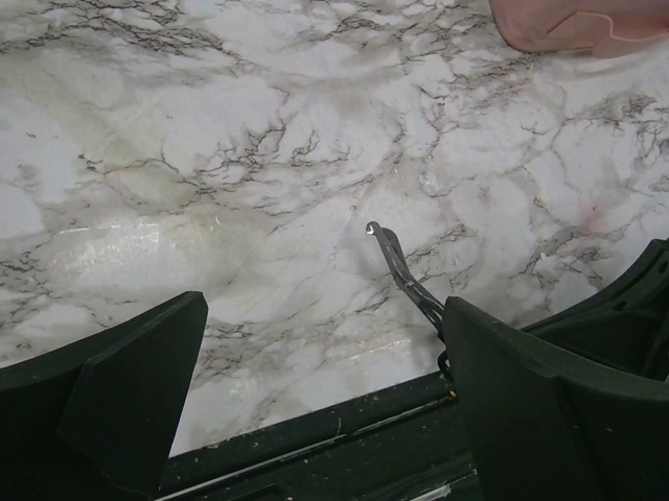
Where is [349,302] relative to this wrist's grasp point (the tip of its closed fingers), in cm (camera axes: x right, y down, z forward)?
(1.6, 1.9, 18.2)

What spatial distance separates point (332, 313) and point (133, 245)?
0.511ft

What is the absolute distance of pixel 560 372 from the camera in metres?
0.079

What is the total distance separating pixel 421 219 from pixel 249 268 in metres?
0.152

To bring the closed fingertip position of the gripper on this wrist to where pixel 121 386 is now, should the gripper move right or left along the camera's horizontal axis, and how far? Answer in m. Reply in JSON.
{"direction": "left", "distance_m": 0.043}

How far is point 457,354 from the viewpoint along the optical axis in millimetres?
130

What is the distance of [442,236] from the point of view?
0.358 metres

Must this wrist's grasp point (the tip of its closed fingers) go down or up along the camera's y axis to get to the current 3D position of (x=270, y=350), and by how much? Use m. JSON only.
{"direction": "down", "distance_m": 0.053}

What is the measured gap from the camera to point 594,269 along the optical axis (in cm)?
40.3

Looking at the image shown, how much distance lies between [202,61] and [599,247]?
404 millimetres

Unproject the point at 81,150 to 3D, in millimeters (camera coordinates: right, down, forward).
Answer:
(-180, -73, 284)

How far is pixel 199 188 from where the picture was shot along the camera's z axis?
30.5 cm

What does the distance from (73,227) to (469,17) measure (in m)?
0.384

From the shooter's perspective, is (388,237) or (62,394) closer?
(62,394)

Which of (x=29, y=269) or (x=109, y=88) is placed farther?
(x=109, y=88)

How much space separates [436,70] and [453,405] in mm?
298

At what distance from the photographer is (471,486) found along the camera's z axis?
34.6cm

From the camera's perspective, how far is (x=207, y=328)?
0.299 meters

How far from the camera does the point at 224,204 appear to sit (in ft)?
1.013

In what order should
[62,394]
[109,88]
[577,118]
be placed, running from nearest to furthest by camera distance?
1. [62,394]
2. [109,88]
3. [577,118]

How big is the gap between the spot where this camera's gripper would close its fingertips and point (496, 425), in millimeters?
71

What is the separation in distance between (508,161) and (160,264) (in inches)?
12.47

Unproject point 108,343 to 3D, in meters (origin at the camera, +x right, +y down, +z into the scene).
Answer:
(-0.053, 0.020, 0.094)

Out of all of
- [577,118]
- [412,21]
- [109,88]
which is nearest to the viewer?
[109,88]

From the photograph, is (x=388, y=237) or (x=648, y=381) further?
(x=388, y=237)

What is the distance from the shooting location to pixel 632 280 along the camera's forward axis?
26.3 centimetres

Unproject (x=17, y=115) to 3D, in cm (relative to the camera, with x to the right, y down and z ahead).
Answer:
(-21.7, -9.5, 27.5)
